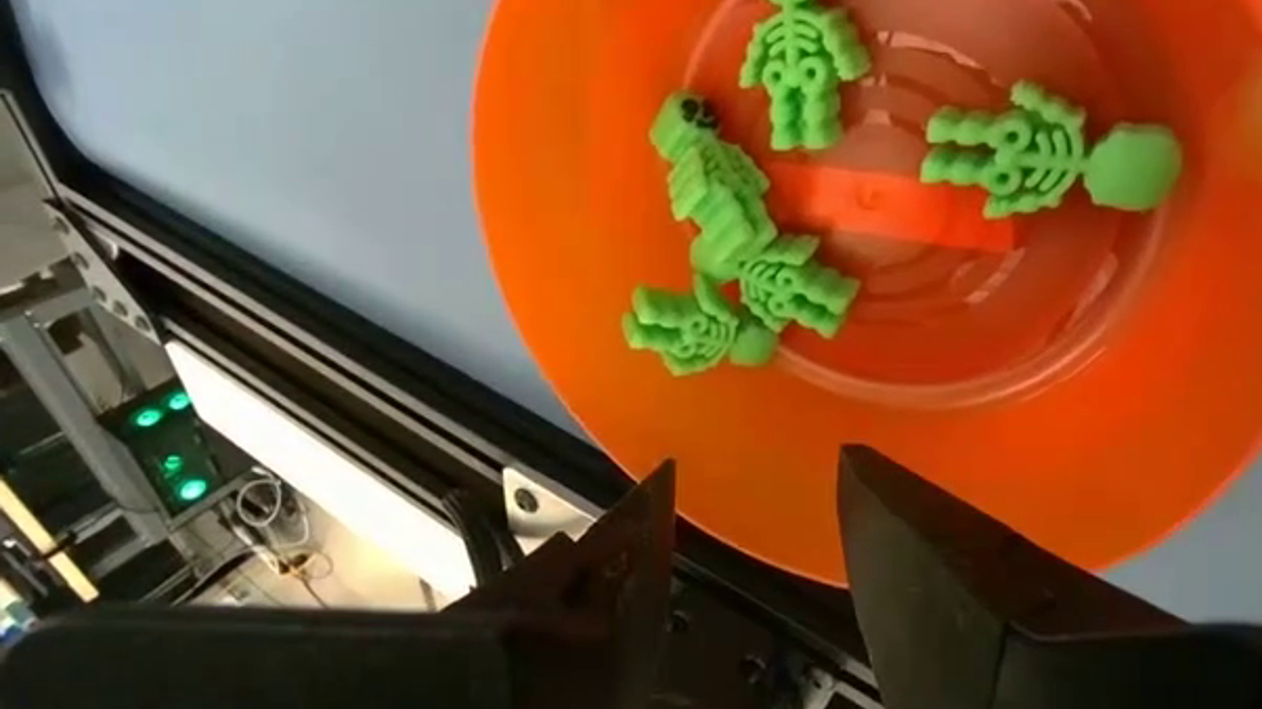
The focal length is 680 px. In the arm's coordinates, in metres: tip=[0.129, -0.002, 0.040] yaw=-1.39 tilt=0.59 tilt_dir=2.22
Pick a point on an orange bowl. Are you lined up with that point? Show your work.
Orange bowl: pixel (1175, 397)
Spot straight below the gripper: (841, 340)
Error right in the picture ≈ 0.054 m
Error up in the picture ≈ 0.019 m, after correcting for the viewing angle (in raw pixels, the point is below the landing spot)
Picture right, in the arm's axes = (cos(yaw), sin(yaw)) = (cos(-1.39), sin(-1.39)) = (0.180, -0.984)
Picture up, in the arm's axes = (-sin(yaw), cos(yaw)) = (0.984, 0.180)
Move = error right × picture right + error up × picture up = 0.054 × (0.180, -0.984) + 0.019 × (0.984, 0.180) = (0.028, -0.050) m
Goal = tip + move = (0.129, -0.002) + (0.028, -0.050) = (0.157, -0.052) m
Length of the move = √(0.028² + (-0.050)²) = 0.057 m
Lined up (within 0.02 m)? 0.057 ≥ 0.02, so no
